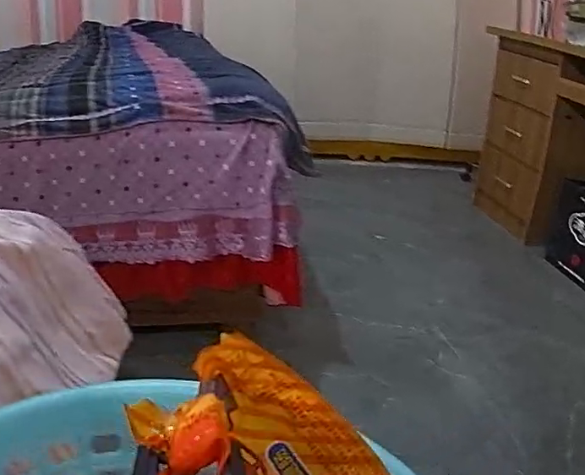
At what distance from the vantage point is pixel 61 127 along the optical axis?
808mm

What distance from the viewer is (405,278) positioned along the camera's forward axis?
1.437 metres

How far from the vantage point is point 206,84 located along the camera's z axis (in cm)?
94.5

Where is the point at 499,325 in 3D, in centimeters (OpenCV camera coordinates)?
(54.1, 20.5, 126.3)

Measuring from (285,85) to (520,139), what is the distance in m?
1.026

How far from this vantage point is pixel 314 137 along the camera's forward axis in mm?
2390

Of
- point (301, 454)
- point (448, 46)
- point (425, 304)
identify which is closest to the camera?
point (301, 454)

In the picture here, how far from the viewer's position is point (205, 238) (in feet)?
3.045

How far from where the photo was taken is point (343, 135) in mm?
2422

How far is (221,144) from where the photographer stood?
34.13 inches

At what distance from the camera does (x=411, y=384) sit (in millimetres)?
1023

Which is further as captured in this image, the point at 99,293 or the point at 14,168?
the point at 14,168

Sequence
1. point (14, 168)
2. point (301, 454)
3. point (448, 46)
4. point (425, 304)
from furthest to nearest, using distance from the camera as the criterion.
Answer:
1. point (448, 46)
2. point (425, 304)
3. point (14, 168)
4. point (301, 454)

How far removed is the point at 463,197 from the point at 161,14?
1.760 metres

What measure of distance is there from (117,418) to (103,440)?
0.049ft

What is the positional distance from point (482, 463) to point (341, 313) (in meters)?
0.513

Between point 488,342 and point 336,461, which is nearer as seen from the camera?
point 336,461

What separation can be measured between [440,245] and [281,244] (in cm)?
89.0

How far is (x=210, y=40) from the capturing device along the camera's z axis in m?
2.091

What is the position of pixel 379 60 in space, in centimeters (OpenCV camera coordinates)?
(42.3, -82.0, 230.5)

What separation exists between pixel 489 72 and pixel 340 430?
8.773 feet

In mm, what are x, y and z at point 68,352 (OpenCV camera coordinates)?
(-201, 101, 431)

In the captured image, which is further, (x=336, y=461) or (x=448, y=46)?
(x=448, y=46)
